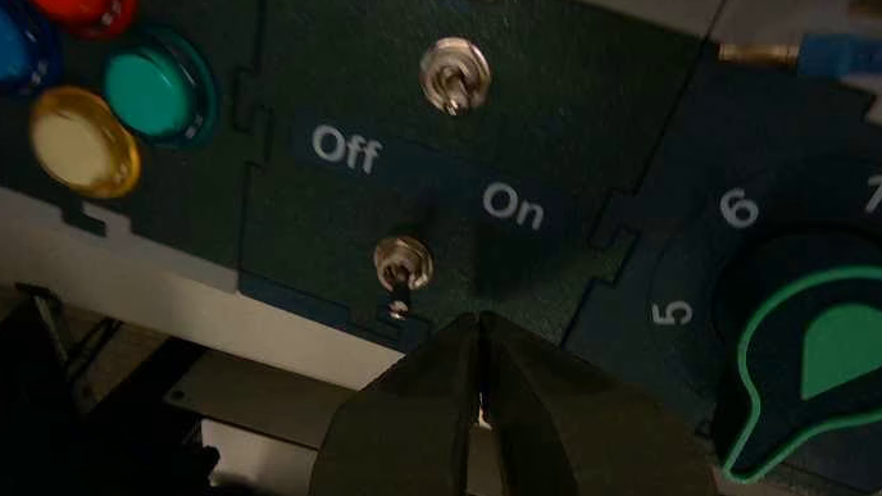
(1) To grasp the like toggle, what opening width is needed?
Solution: Roughly 1.6 centimetres
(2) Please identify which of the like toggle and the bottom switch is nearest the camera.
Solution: The like toggle
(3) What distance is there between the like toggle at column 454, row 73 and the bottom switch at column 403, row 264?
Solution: Roughly 5.2 centimetres
